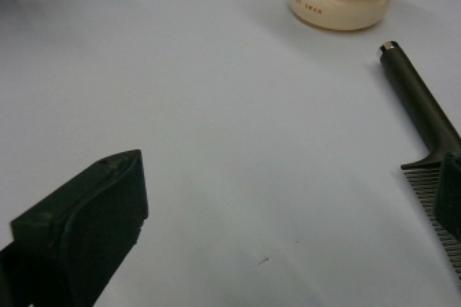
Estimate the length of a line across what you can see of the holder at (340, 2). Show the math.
Physical size: about 9.3 cm
Edges: (288, 4), (387, 4)
Size in pixels = 387 - 288 = 99 px
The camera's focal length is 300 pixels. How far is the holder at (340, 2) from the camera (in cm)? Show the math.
Distance = focal length * physical size / size in pixels = 300 * 9.3 / 99 = 28.2 cm
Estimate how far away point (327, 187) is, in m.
0.17
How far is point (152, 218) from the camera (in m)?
0.15
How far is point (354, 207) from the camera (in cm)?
16.5
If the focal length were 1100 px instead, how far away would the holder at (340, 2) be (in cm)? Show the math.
Distance = focal length * physical size / size in pixels = 1100 * 9.3 / 99 = 103.3 cm
